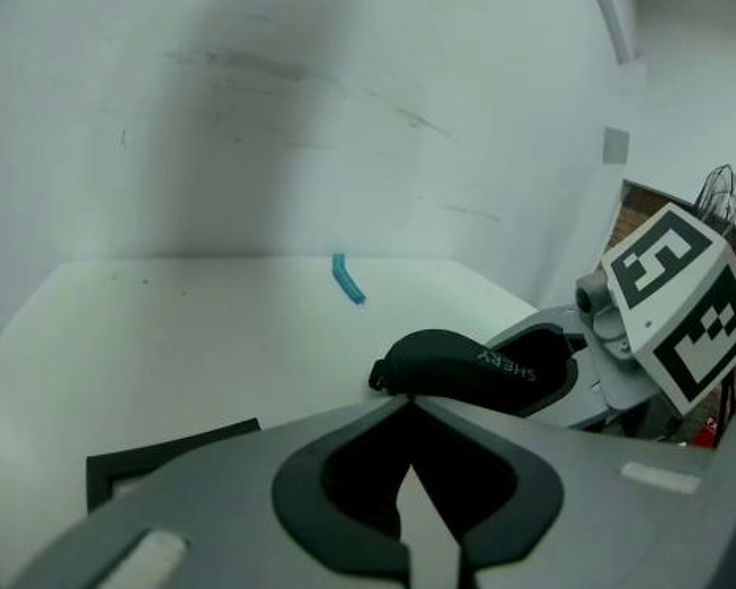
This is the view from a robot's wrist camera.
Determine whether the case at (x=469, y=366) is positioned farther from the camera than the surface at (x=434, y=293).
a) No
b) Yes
a
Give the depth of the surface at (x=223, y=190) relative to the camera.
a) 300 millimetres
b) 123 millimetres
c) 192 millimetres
a
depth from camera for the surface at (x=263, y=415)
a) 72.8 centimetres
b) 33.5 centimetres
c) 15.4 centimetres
c
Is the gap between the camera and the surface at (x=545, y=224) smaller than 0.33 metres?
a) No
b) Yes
a
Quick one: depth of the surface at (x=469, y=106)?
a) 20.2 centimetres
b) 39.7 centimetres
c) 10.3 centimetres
b
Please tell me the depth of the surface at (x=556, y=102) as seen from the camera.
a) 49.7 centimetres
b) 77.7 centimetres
a
